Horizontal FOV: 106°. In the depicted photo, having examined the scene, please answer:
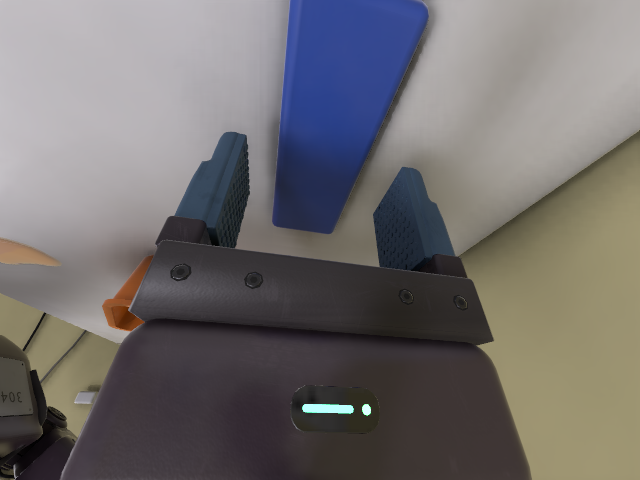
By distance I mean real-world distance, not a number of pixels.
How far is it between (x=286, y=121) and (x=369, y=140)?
0.139 ft

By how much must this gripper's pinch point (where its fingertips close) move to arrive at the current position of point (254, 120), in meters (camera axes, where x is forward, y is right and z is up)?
(0.002, -0.035, 0.033)

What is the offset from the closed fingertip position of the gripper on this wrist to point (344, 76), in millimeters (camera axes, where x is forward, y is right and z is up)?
(-29, 10, 36)

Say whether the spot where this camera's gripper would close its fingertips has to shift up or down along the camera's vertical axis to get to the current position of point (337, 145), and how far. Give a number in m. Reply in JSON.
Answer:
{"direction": "up", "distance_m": 0.018}

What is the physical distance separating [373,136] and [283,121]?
0.04 m

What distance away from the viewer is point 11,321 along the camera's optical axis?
40.24 inches

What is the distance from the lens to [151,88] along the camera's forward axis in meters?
0.12

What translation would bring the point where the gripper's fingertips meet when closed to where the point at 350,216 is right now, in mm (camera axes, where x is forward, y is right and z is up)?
(67, 24, -12)

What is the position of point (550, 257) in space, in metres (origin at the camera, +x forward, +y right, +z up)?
(0.166, 0.159, -0.012)

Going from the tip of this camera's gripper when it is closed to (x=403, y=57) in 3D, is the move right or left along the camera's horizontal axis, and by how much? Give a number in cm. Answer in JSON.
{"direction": "right", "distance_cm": 3.2}

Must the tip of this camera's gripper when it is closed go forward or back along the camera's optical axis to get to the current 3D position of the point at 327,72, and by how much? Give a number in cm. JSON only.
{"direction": "back", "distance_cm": 3.0}

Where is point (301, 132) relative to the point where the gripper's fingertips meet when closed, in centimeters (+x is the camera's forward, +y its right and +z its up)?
(-0.8, -0.9, 2.2)

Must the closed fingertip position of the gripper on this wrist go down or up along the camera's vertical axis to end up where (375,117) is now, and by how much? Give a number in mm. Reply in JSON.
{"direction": "up", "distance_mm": 26}

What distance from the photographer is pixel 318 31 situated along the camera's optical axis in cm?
8.7

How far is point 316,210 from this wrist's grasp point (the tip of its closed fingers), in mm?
42

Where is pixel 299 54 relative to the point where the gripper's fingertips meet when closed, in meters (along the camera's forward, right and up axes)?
(-0.035, -0.008, 0.040)

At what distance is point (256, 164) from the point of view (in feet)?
0.50

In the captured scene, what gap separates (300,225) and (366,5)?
126 millimetres

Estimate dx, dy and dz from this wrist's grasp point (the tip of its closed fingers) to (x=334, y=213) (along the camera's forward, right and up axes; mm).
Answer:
(43, 10, -13)

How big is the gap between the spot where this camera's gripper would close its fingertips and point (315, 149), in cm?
1.7
